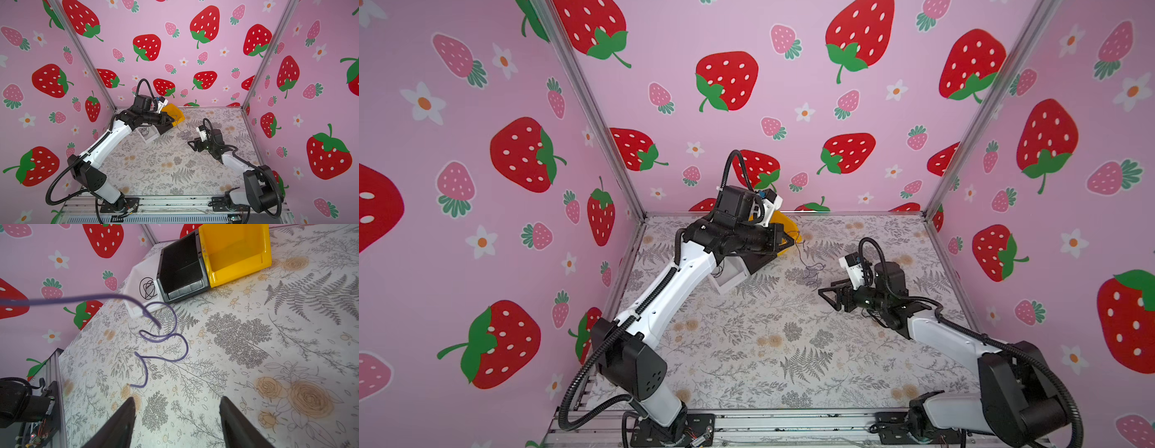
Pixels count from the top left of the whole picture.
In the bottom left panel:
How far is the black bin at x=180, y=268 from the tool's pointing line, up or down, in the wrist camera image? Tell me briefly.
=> Roughly 7.8 cm up.
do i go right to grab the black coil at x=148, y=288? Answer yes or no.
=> no
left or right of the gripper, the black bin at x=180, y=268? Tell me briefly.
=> Right.
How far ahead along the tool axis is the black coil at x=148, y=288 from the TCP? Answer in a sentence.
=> That'd be 43.0 cm.
